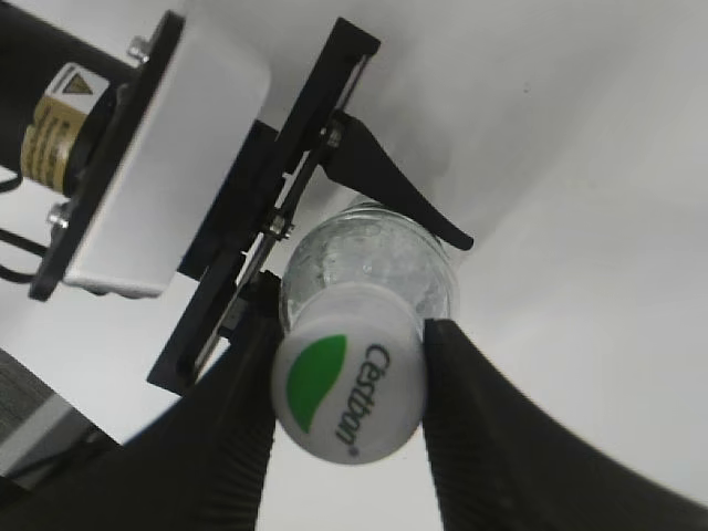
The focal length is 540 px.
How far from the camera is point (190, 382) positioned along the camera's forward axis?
0.236 metres

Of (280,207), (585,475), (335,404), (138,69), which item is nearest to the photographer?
(585,475)

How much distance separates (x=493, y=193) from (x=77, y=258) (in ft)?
0.686

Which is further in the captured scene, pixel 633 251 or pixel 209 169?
pixel 633 251

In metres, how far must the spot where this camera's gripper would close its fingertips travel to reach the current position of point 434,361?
0.024

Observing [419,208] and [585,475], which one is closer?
[585,475]

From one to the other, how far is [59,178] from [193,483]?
0.143 meters

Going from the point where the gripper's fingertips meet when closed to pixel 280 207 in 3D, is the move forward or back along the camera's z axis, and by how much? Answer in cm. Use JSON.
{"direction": "forward", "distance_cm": 8.4}

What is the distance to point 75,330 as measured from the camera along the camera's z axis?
1.077 ft

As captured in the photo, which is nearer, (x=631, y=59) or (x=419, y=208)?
(x=419, y=208)

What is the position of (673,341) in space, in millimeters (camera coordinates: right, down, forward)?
(158, 48, 275)

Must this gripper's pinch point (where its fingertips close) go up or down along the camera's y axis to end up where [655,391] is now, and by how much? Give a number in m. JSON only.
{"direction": "down", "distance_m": 0.048}

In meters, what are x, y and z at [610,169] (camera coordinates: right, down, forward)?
(0.124, -0.037, 0.269)

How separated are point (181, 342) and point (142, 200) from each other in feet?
0.394

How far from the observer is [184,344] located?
0.228 meters

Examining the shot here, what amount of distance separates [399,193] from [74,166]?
0.372 ft

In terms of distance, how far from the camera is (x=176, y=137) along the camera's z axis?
0.393 feet

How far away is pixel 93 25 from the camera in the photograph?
12.02 inches

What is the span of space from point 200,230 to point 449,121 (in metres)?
0.152

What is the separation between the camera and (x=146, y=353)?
321 millimetres

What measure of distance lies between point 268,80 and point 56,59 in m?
0.090

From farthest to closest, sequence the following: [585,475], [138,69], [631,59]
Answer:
[631,59], [138,69], [585,475]

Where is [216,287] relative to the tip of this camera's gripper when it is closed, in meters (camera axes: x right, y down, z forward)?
(-0.052, -0.010, 0.085)

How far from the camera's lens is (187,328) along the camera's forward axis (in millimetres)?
226

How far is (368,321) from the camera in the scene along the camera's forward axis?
0.101 m

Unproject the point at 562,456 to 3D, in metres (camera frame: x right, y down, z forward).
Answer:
(0.026, 0.027, 0.070)

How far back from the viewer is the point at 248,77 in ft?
0.406
